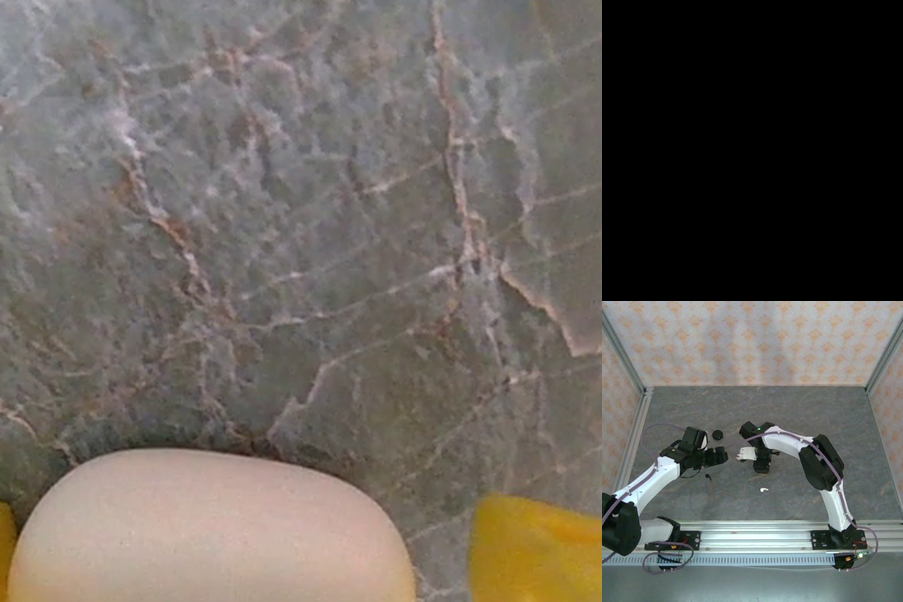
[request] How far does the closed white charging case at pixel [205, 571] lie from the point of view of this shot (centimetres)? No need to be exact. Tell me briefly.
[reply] Close to 8 cm.
